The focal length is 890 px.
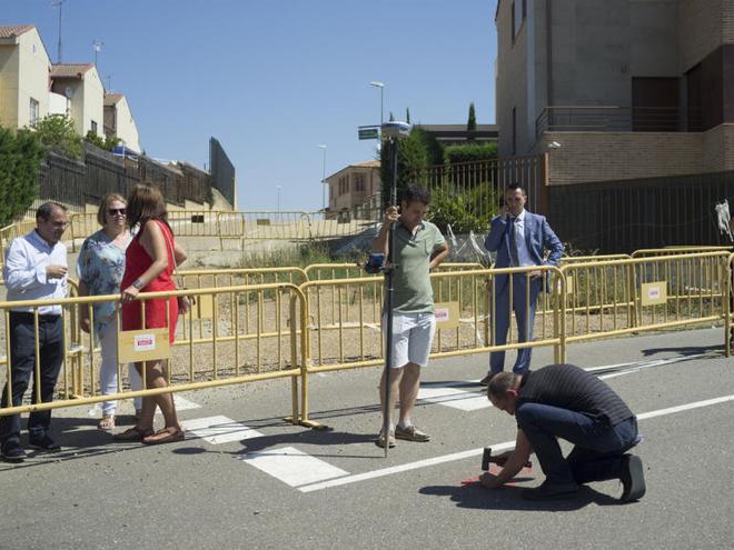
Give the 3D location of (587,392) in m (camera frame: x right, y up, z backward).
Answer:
(1.29, -0.69, -5.22)

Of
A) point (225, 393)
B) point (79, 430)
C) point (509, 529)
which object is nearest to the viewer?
point (509, 529)

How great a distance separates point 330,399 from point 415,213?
254cm

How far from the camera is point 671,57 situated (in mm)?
26824

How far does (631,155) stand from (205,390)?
18247mm

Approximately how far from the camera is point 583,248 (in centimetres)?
2252

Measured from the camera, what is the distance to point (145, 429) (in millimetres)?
6841

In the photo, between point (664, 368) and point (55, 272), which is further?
point (664, 368)

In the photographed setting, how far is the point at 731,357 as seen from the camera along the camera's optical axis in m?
10.1

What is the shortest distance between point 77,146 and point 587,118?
18851mm

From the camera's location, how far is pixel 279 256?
21599mm

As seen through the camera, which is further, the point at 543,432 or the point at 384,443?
the point at 384,443

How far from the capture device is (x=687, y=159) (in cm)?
2455

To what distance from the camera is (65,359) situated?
7.17 metres

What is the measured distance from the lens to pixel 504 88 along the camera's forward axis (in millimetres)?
34730

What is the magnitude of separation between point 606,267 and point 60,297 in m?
6.56

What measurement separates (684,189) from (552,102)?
7827 millimetres

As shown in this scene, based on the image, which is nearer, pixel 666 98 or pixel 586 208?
pixel 586 208

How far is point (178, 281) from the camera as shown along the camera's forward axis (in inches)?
483

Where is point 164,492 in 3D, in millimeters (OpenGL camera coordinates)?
(-1255, -1349, -5556)

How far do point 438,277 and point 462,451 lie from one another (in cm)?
226

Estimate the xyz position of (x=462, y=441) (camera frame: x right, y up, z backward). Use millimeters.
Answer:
(714, -1253, -6708)

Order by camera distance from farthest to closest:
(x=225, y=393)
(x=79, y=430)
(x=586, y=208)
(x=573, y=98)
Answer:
1. (x=573, y=98)
2. (x=586, y=208)
3. (x=225, y=393)
4. (x=79, y=430)
